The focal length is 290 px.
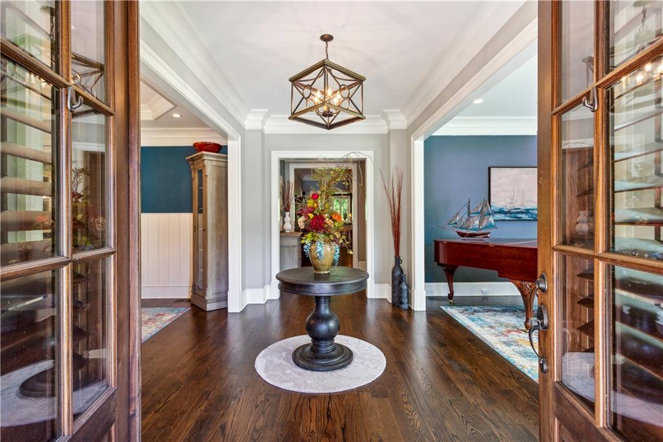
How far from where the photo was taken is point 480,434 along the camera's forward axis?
1.64 m

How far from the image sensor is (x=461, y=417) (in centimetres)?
178

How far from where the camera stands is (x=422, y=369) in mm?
2326

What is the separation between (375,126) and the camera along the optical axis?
4.39 meters

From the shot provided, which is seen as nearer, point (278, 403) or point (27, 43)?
point (27, 43)

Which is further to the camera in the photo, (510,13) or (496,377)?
(496,377)

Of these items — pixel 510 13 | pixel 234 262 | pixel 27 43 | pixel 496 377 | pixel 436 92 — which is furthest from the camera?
pixel 234 262

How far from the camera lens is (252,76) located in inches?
121

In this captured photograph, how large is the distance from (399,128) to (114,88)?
383cm

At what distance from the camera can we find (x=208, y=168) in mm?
3871

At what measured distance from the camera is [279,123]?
433 cm

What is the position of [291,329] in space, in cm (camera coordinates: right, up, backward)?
(-44, -119, -323)

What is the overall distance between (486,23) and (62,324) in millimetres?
2773

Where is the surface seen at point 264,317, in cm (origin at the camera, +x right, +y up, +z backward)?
(-83, -119, -363)

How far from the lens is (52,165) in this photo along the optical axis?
2.14 feet

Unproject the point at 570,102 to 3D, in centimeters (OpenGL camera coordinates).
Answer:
(66, 33, -81)

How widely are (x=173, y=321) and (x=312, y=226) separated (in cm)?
231

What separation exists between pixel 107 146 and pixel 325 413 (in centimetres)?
181

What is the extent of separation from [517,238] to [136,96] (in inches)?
196

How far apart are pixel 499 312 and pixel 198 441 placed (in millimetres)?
3550

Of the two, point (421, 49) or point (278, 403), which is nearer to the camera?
point (278, 403)

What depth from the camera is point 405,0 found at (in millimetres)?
1984

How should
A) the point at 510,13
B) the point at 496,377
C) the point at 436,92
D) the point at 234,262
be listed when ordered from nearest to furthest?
the point at 510,13
the point at 496,377
the point at 436,92
the point at 234,262
